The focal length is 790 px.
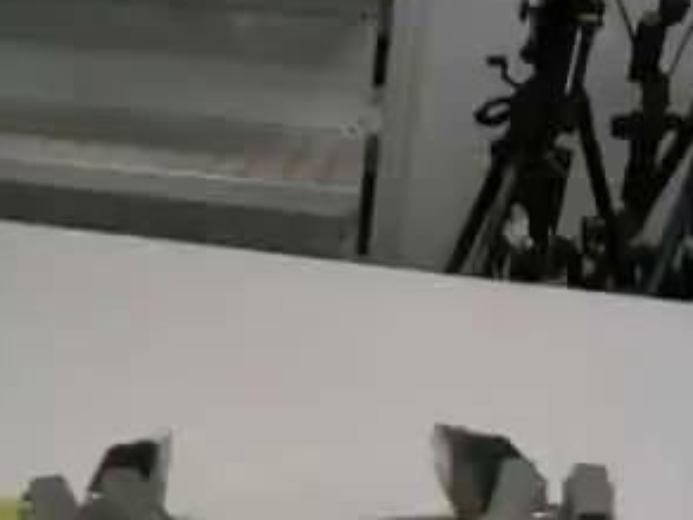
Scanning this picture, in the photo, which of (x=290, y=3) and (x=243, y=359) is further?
(x=290, y=3)

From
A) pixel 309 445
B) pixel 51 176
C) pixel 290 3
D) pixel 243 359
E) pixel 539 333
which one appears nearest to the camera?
pixel 309 445

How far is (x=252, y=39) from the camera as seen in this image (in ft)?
4.66

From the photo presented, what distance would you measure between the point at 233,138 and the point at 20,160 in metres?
0.36

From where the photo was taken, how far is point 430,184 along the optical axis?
158.0 cm

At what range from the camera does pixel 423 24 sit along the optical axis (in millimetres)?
1493

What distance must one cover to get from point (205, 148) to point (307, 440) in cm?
95.6

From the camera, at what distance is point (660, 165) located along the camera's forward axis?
48.05 inches

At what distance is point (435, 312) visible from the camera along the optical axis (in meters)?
0.59

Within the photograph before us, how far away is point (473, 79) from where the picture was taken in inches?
59.70

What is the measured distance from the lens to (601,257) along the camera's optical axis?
120.7cm

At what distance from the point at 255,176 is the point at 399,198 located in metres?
0.52

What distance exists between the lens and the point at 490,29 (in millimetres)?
1501

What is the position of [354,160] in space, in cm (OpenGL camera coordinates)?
(1.1, 16.1, -129.0)

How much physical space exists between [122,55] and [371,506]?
1.27 meters

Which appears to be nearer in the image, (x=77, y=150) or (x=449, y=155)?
(x=77, y=150)

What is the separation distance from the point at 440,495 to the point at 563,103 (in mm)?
799

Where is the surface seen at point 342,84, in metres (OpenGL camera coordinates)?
(-0.009, 0.314, -1.427)

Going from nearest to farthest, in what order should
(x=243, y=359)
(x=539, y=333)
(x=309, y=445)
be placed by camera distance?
(x=309, y=445) → (x=243, y=359) → (x=539, y=333)

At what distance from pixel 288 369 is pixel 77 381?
126 mm

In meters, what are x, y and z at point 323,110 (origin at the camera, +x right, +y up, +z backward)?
(-0.044, 0.271, -1.447)

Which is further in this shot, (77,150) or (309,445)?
(77,150)

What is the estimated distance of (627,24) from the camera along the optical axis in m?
1.49
